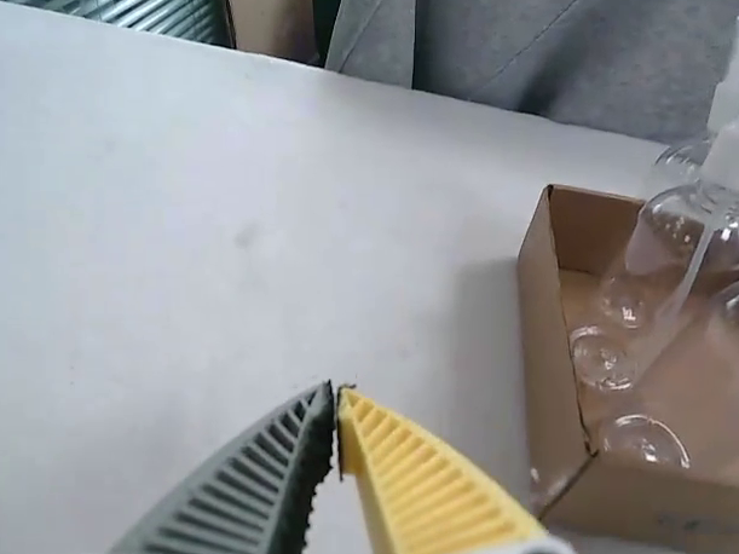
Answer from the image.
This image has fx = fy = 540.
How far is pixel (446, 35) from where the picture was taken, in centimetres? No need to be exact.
43 centimetres
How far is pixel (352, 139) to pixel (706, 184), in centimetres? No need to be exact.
24 centimetres
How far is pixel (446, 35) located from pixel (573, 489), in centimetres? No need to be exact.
36 centimetres
